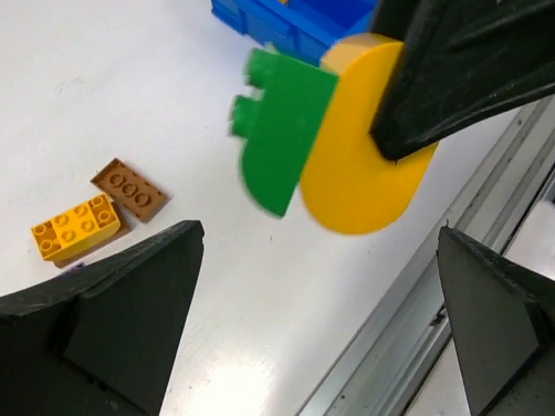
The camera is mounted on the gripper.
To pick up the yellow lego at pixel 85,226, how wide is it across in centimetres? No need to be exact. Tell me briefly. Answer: The yellow lego at pixel 85,226: about 4 cm.
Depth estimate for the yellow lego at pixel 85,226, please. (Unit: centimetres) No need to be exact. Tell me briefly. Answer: Around 35 cm.
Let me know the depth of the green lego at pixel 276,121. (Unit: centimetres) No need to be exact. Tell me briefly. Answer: Looks like 12 cm.
